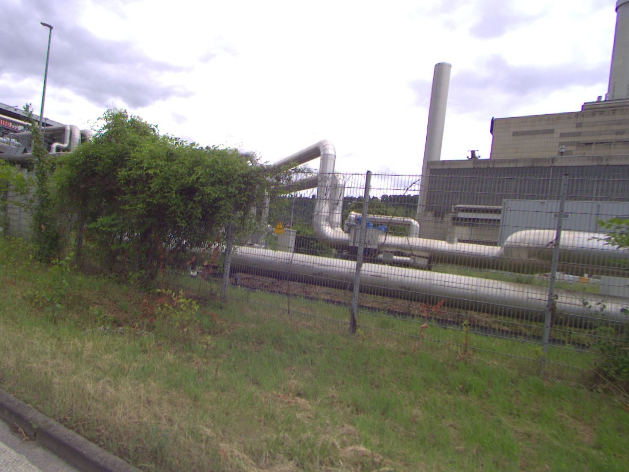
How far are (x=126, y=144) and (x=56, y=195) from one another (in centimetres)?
227

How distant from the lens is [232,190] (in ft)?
23.5

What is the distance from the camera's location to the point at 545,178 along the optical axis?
559 centimetres

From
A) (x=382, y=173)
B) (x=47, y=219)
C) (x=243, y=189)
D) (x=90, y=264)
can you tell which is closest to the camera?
(x=382, y=173)

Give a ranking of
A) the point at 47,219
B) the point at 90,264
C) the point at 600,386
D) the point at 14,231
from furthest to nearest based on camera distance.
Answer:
the point at 14,231, the point at 47,219, the point at 90,264, the point at 600,386

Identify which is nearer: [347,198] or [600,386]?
[600,386]

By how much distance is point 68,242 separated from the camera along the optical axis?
11.0m

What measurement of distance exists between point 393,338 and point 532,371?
181cm

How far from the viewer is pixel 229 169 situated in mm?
7396

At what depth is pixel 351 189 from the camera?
21.5 ft

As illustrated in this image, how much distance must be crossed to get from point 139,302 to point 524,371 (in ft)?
21.3

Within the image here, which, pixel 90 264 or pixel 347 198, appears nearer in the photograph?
pixel 347 198

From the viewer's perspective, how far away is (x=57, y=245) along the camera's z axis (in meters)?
10.8

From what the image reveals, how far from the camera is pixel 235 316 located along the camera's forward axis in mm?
6748

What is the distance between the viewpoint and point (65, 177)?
30.2ft

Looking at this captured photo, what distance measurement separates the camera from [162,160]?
775 centimetres

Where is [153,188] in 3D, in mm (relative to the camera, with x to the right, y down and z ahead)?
(-2893, -812, 7413)

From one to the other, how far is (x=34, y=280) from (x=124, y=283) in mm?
2087

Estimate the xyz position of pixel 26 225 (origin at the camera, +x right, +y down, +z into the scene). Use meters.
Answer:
(-9.11, -0.33, 12.75)

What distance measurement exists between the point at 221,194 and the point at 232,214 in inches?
18.4

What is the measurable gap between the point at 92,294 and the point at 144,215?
6.01 feet

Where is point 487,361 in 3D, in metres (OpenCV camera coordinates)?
(2.27, 1.60, 5.70)

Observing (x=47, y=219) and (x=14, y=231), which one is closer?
(x=47, y=219)
